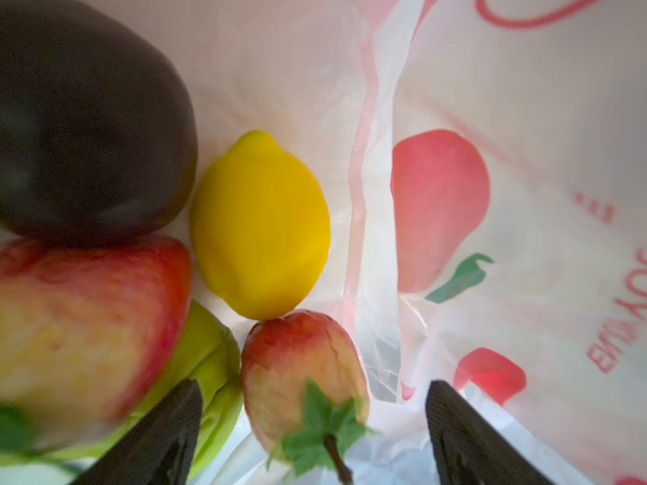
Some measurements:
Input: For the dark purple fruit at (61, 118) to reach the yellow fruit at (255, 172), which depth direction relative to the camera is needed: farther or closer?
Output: farther
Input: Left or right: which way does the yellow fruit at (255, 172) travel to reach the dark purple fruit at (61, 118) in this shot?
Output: left
